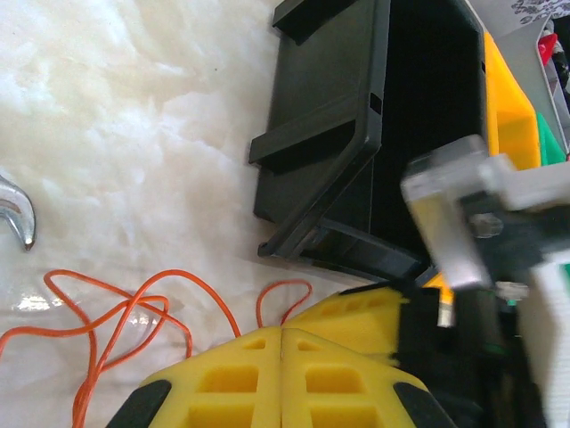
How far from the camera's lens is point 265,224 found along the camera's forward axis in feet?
0.621

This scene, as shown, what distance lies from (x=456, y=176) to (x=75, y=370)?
13.9 cm

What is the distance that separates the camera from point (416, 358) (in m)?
0.120

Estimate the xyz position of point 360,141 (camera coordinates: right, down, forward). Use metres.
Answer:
(0.029, -0.027, 0.123)

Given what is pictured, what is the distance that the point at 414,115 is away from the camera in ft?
0.795

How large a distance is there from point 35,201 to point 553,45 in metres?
0.499

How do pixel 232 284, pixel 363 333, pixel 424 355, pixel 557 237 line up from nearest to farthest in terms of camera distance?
1. pixel 557 237
2. pixel 424 355
3. pixel 363 333
4. pixel 232 284

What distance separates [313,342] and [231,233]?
3.97 inches

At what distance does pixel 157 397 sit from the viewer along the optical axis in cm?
5.9

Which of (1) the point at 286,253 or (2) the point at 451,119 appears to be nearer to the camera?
(1) the point at 286,253

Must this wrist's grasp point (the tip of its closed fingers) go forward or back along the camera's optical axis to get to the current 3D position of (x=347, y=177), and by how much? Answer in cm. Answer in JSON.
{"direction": "forward", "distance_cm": 3.9}

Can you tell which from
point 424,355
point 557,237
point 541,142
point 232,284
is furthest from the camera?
point 541,142

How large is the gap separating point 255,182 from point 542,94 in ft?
1.149

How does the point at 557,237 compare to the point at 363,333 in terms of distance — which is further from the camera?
the point at 363,333

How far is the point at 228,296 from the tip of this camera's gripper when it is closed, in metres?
0.079

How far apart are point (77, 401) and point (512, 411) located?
14.1 cm

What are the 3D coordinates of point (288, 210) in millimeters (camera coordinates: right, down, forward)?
(4, -3, 156)

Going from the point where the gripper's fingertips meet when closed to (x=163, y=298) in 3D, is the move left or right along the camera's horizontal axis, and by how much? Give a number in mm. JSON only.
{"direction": "left", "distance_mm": 50}

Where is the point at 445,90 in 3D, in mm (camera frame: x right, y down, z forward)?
(110, -83, 229)

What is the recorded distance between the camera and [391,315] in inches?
5.78

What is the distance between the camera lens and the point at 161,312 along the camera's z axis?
14.6 cm

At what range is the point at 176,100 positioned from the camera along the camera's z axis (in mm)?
165

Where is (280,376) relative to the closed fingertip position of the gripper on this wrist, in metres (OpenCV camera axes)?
(0.000, -0.004, -0.028)

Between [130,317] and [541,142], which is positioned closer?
[130,317]

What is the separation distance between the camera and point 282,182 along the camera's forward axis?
166 millimetres

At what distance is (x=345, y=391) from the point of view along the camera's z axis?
0.242ft

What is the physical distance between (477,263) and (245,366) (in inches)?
2.70
